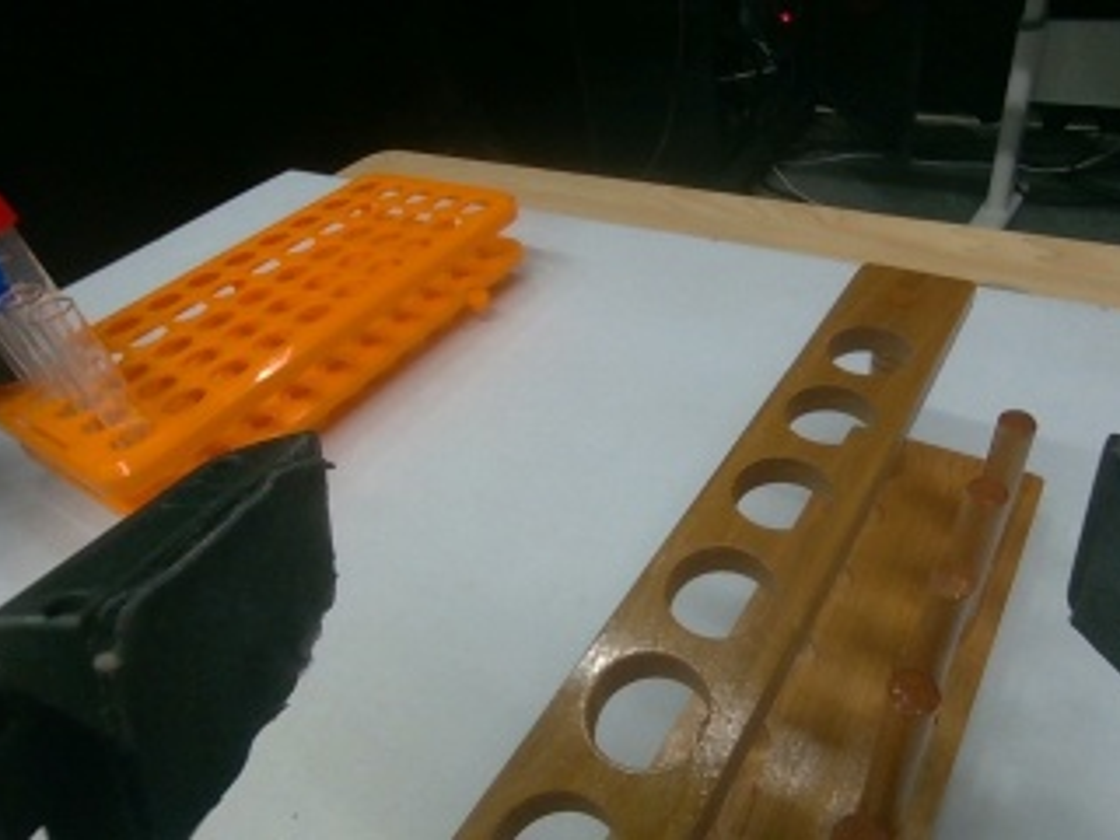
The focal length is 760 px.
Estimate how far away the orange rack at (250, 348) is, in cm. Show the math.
Actual size ~ 24.0 cm
Edges: (51, 464), (514, 202)
Size in the image = sqrt((514 - 51)**2 + (464 - 202)**2) = 532 px
Distance from the camera = focal length * actual size / size in the image = 760 * 24.0 / 532 = 34.3 cm
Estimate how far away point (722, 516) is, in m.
0.170
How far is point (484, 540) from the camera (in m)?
0.290
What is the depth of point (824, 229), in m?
0.476
